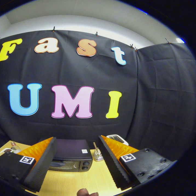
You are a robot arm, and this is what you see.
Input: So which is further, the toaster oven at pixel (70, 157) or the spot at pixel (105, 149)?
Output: The toaster oven at pixel (70, 157)
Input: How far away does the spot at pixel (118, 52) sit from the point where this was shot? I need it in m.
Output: 0.912 m
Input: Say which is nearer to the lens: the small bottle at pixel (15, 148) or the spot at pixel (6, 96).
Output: The small bottle at pixel (15, 148)
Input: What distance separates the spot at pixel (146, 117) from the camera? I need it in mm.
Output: 895 mm
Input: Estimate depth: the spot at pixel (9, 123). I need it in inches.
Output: 18.2 in
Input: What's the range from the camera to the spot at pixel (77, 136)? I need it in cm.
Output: 73.3 cm
